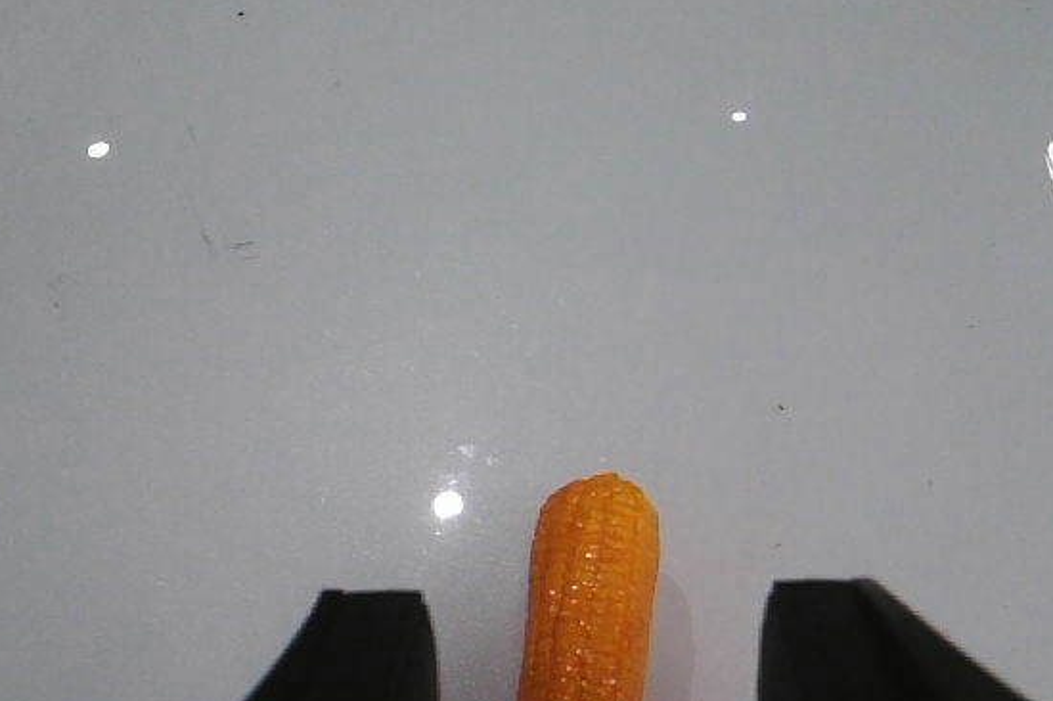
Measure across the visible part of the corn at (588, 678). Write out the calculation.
True size: about 4.0 cm
Opposite edges: (522, 671), (647, 685)
Size in pixels = sqrt((647 - 522)^2 + (685 - 671)^2) = 126 px
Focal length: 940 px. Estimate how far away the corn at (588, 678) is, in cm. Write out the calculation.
Distance from the camera = focal length * true size / size in pixels = 940 * 4.0 / 126 = 29.8 cm
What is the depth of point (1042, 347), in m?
0.402
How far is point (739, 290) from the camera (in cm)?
43.6
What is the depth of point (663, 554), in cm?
35.9
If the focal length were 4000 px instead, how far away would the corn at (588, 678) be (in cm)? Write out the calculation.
Distance from the camera = focal length * true size / size in pixels = 4000 * 4.0 / 126 = 127.0 cm
